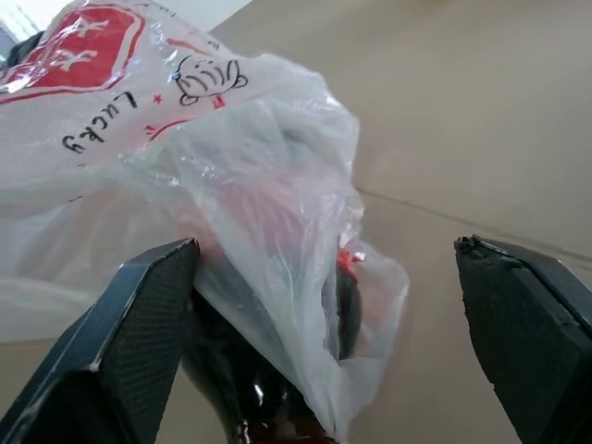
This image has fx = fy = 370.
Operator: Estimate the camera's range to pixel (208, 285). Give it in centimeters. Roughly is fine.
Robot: Approximately 10 cm
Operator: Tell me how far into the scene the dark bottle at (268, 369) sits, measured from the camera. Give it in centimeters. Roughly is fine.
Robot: Approximately 9 cm
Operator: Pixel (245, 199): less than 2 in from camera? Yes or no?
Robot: No
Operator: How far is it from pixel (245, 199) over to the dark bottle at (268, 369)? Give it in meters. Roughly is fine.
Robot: Approximately 0.05 m
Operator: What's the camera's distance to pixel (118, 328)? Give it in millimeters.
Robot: Approximately 61 mm
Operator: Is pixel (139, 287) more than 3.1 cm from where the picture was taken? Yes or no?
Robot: Yes
